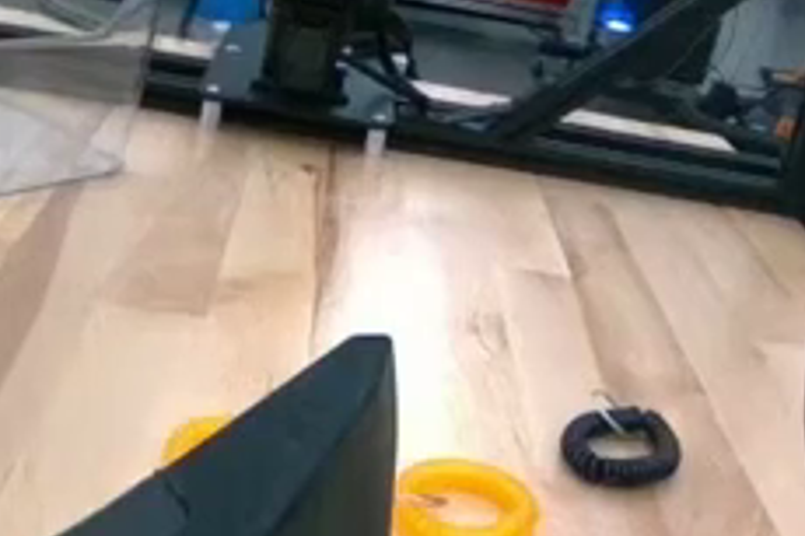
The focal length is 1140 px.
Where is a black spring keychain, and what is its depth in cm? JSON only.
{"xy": [610, 425], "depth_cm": 47.6}
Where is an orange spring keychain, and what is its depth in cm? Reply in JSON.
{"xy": [439, 478], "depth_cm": 42.2}
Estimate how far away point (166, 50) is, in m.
0.800
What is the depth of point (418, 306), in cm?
55.8
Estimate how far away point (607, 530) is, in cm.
41.8
